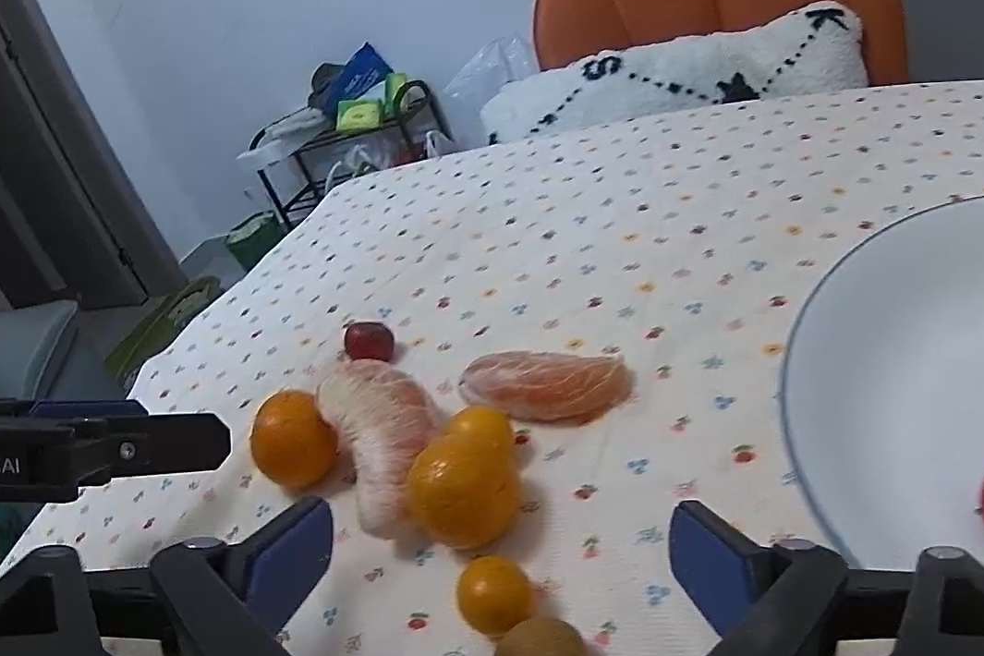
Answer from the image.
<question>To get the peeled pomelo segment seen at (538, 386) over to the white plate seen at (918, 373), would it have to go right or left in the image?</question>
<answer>right</answer>
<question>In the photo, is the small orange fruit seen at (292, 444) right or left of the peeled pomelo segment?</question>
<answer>left</answer>
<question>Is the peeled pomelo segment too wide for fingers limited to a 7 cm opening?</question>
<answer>no</answer>
